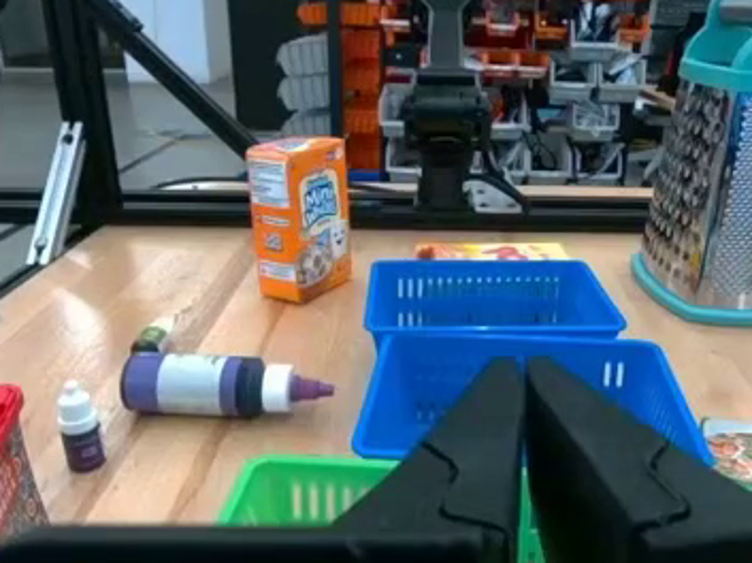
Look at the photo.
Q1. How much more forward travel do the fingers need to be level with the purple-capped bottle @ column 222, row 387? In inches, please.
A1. 9.6

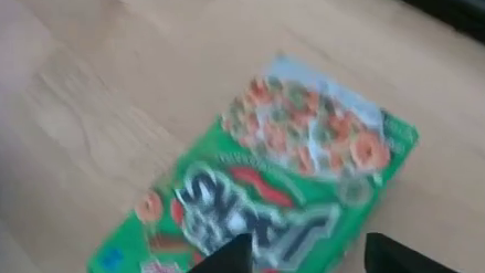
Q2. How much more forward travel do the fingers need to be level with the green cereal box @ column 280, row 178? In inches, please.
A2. 1.2

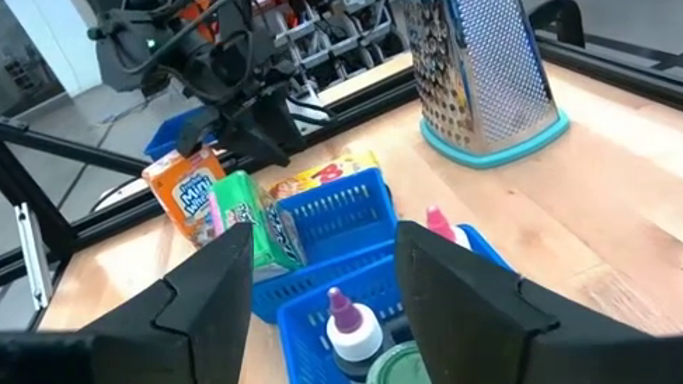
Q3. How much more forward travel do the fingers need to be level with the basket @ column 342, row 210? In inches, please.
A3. 11.4

